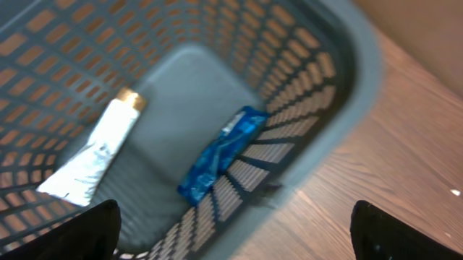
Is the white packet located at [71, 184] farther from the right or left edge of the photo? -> Right
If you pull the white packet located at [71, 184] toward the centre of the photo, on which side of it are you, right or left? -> Right
